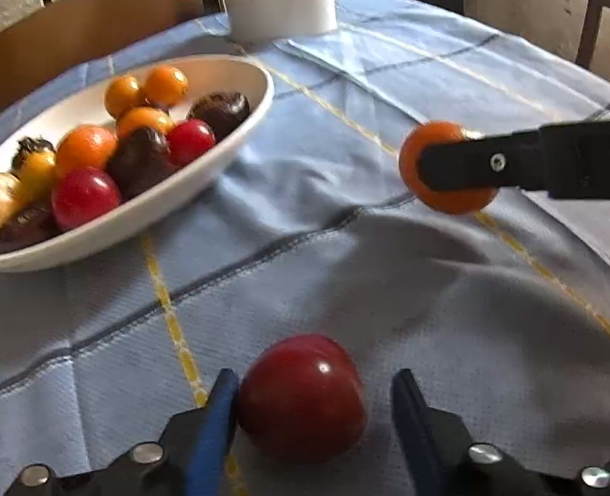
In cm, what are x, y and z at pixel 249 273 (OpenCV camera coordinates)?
(-2.5, 1.1, 17.5)

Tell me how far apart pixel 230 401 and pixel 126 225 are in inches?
4.07

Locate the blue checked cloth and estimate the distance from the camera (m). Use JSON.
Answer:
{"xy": [448, 297], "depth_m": 0.152}

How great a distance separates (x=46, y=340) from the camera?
0.526 feet

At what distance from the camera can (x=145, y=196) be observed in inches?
6.38

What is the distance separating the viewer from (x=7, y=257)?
0.486 ft

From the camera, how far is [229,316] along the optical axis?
0.523 ft

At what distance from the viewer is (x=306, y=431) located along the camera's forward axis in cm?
9.6

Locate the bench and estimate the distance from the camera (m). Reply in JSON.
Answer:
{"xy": [2, 348], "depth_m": 0.159}

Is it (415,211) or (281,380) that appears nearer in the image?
(281,380)

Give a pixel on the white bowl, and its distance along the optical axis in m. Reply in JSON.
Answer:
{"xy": [170, 191], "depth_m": 0.172}

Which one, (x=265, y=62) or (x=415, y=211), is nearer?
(x=415, y=211)

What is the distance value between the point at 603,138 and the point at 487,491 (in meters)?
0.080

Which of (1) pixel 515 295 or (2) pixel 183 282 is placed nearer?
(1) pixel 515 295

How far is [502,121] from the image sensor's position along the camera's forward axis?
25.3 centimetres

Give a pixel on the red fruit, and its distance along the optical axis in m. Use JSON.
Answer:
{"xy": [301, 397], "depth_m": 0.097}

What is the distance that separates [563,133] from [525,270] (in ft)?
0.323

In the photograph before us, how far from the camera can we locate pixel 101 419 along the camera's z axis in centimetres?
13.0

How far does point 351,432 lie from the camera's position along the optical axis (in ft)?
0.331

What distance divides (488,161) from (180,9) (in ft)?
3.897

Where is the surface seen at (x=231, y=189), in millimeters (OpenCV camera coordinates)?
(-41, -33, 216)
